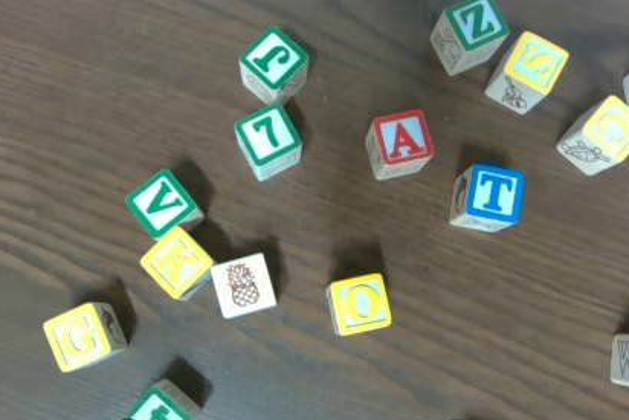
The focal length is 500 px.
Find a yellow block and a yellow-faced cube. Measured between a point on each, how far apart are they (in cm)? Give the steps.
Yellow block: at (176, 263), depth ≈ 27.5 cm
Yellow-faced cube: at (354, 295), depth ≈ 27.4 cm
Offset in the image plane ≈ 10.0 cm
Depth offset = 27.5 − 27.4 = 0.1 cm
Distance = √(offset in the image plane² + depth offset²) = √(10.0² + 0.1²) = 10.0 cm
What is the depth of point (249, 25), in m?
0.320
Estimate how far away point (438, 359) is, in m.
0.301
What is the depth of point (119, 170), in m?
0.311
